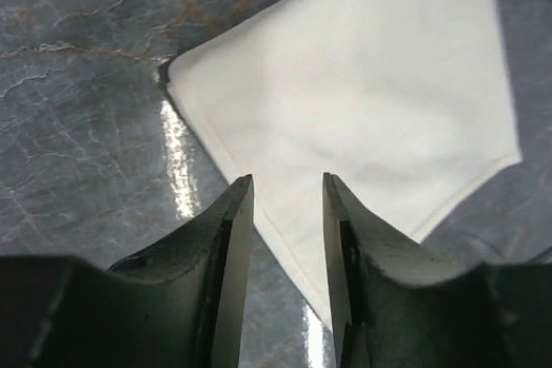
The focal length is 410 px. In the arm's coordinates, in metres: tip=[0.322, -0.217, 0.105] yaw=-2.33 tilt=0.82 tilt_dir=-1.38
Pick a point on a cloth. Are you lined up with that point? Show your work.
Cloth: at (368, 79)
Where the gripper would land if lowered vertically: (196, 132)
Gap right in the picture ≈ 0.124 m
Gap up in the picture ≈ 0.021 m
Picture right, in the arm's axes = (cos(yaw), sin(yaw)) = (cos(-2.33), sin(-2.33)) = (-0.688, -0.725)
Picture up, in the arm's axes = (-sin(yaw), cos(yaw)) = (0.725, -0.688)
Move = gap right × picture right + gap up × picture up = 0.124 × (-0.688, -0.725) + 0.021 × (0.725, -0.688) = (-0.070, -0.104) m
Target = tip + move = (0.322, -0.217) + (-0.070, -0.104) = (0.252, -0.321) m
Distance to move = √((-0.070)² + (-0.104)²) = 0.125 m
Lined up (within 0.02 m)? 0.125 ≥ 0.02, so no
